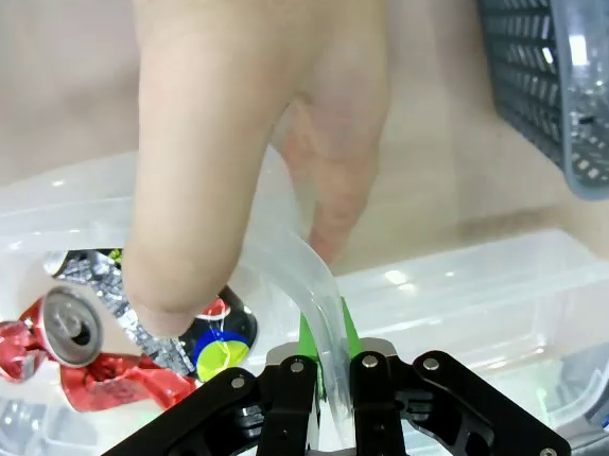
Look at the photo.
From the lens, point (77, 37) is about 9.9 inches away.
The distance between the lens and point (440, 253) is 12.8 inches.
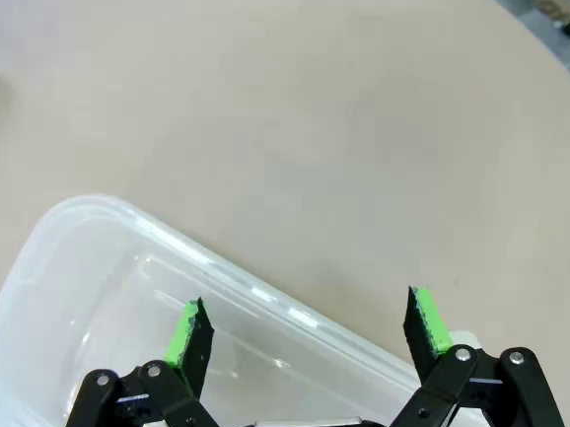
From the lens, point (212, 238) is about 9.5 inches away.
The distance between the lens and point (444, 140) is 10.5 inches.
